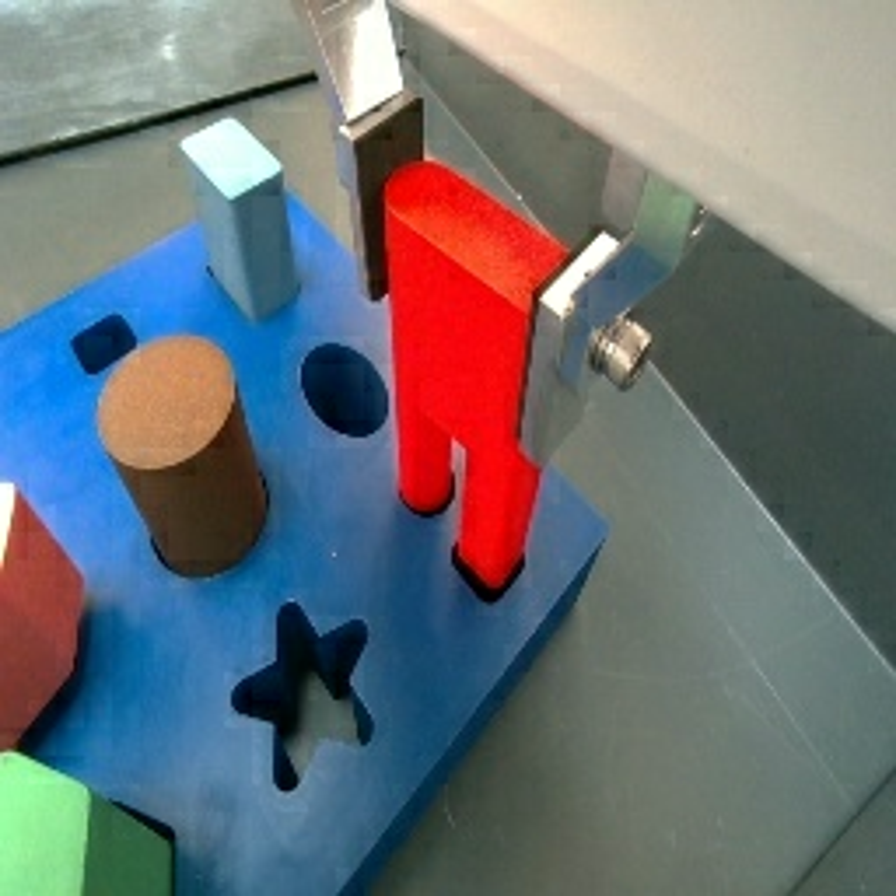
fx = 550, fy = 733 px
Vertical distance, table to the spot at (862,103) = 7.9 inches
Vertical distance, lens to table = 8.9 inches
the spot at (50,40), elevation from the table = 1.6 inches
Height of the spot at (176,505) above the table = 3.4 inches
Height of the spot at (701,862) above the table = 0.0 inches
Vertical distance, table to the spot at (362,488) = 2.0 inches
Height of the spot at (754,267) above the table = 2.5 inches
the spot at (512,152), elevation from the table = 0.7 inches
